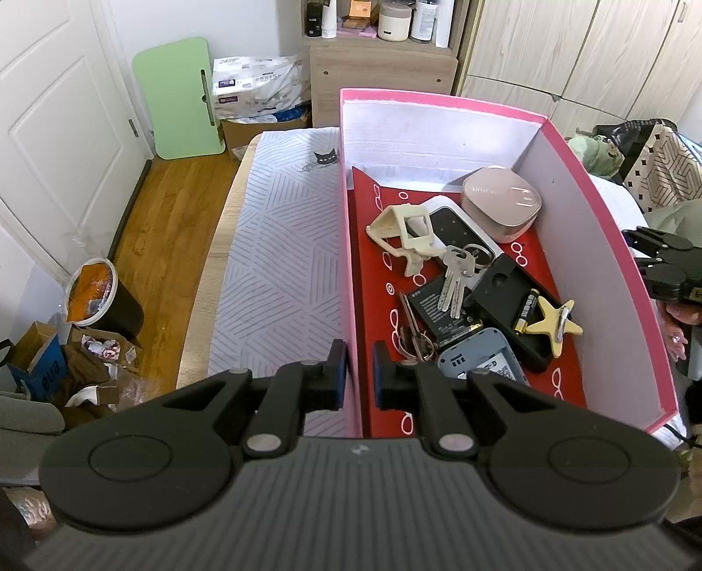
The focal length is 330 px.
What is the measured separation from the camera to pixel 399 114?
10.61 inches

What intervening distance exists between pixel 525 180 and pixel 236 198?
0.978ft

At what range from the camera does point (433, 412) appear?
70mm

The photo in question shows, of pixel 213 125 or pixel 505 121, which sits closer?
pixel 505 121

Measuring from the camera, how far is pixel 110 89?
0.928 meters

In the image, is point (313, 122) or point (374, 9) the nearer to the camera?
point (374, 9)

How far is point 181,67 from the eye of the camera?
1022 millimetres

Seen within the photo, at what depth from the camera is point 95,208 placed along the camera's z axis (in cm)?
96.8

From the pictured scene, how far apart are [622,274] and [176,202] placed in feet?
4.839

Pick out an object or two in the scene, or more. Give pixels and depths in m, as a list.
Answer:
- bin (101, 299): 0.754 m
- tall pink box (439, 99): 0.258 m
- black holder (513, 299): 0.243 m
- rounded pink case (500, 202): 0.286 m
- cream star (555, 325): 0.223 m
- beige plastic bracket (408, 229): 0.257 m

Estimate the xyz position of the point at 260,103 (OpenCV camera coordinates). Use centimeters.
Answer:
(-36.4, -61.2, 107.0)

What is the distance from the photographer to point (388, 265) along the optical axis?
262 mm

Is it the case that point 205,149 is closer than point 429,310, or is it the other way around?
point 429,310

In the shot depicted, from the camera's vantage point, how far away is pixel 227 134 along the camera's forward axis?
120.9 centimetres

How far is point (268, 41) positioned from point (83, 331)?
125.1cm

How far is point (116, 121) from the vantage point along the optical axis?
3.386 ft

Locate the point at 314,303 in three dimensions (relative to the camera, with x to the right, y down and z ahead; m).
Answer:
(-0.036, 0.027, 0.263)

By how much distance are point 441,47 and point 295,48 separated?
57.5 centimetres
